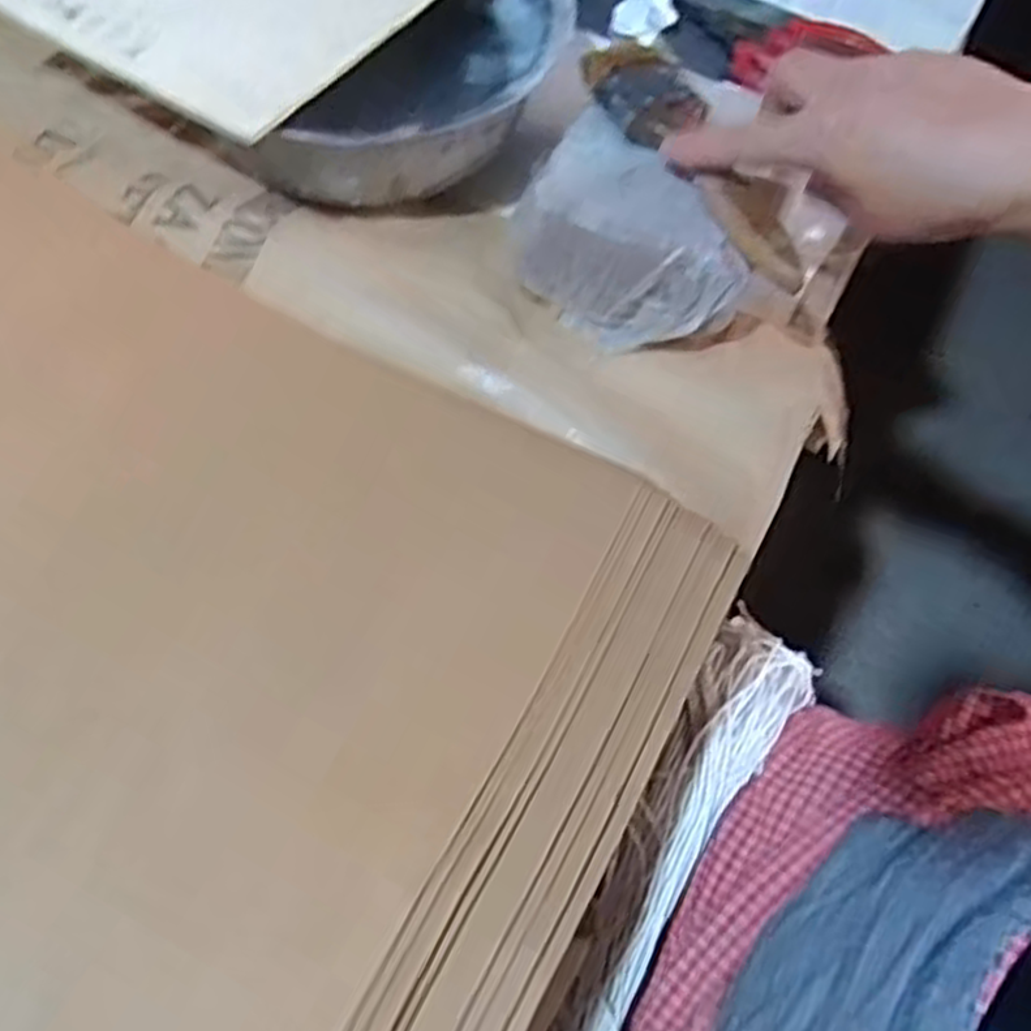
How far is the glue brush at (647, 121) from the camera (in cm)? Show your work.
Opposite edges: (589, 51), (804, 286)
Physical span across the view ≈ 15.5 cm
Span in the image = √((804 − 589)² + (286 − 51)²) = 319 px
Focal length ≈ 900 px
Distance from the camera = focal length × physical span ÷ span in the image = 900 × 15.5 ÷ 319 = 43.7 cm
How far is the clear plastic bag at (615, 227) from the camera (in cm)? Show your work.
Opposite edges: (537, 171), (722, 327)
Physical span across the view ≈ 12.2 cm
Span in the image = √((722 − 537)² + (327 − 171)²) = 242 px
Distance from the camera = focal length × physical span ÷ span in the image = 900 × 12.2 ÷ 242 = 45.4 cm
